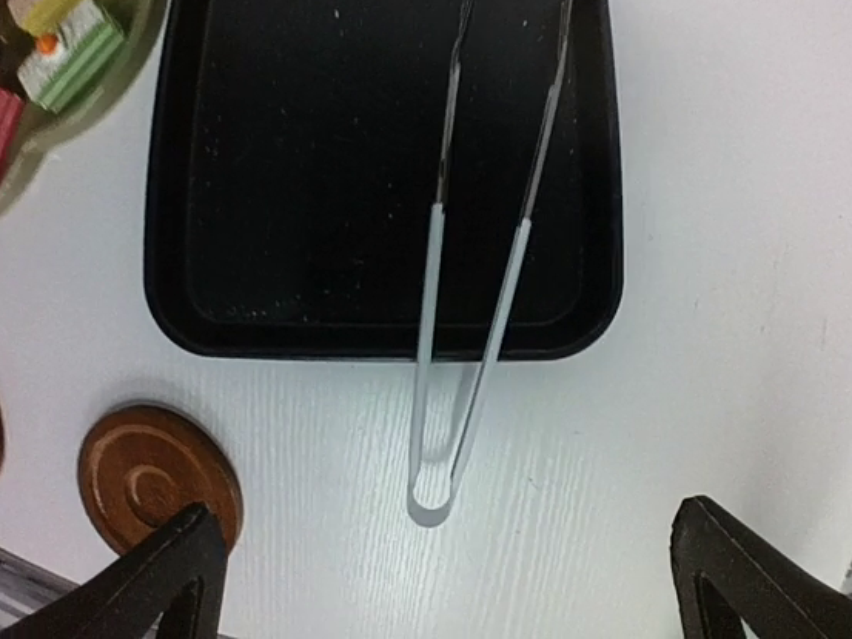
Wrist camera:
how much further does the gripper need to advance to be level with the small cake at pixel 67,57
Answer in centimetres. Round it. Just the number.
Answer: 20
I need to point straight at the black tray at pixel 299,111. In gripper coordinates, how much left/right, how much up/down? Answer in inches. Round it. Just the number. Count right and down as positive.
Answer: [-3, -2]
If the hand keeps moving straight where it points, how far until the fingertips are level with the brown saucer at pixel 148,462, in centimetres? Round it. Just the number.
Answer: 12
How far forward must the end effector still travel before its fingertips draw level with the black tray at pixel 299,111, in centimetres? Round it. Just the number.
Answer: 22
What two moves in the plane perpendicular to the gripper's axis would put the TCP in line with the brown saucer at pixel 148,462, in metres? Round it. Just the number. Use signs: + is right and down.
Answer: [-0.17, 0.12]
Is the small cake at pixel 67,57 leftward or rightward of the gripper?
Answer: left
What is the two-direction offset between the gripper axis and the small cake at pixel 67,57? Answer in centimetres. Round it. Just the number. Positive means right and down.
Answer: [-21, -9]
